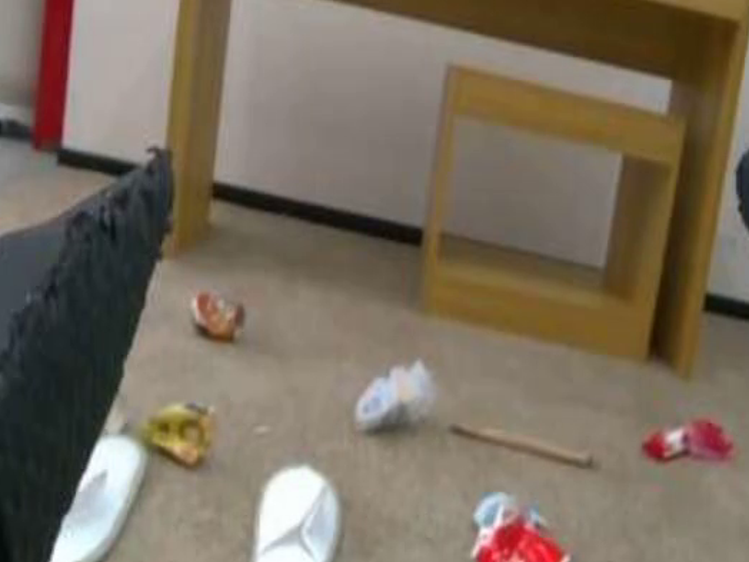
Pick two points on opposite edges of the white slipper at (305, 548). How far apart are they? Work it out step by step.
Real size ≈ 9.2 cm
Edge pixels: (256, 537), (333, 554)
Size in pixels = √((333 - 256)² + (554 - 537)²) = 79 px
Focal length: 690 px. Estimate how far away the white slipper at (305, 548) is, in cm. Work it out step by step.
Distance = focal length · real size / size in pixels = 690 · 9.2 / 79 = 80.4 cm
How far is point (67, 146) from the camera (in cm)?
221.5
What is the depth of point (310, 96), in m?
2.220
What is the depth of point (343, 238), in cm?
214.7
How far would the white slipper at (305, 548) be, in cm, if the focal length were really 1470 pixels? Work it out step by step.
Distance = focal length · real size / size in pixels = 1470 · 9.2 / 79 = 171.2 cm
